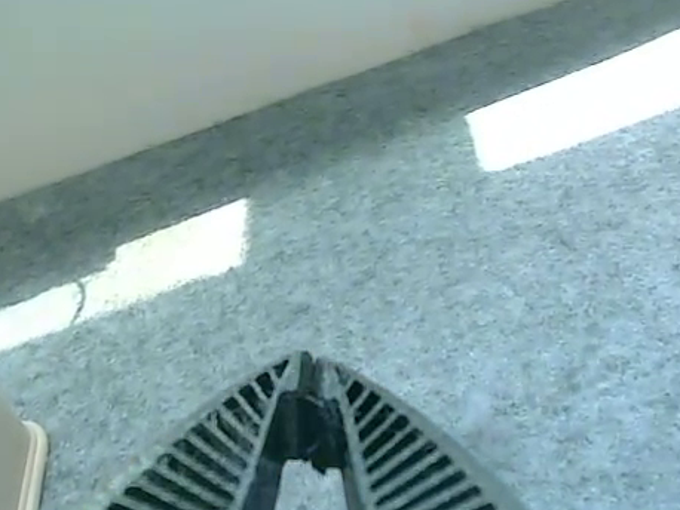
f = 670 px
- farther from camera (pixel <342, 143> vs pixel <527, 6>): Pixel <527, 6>.
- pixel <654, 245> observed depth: 11.1 in.
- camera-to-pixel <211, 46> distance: 17.1 in.
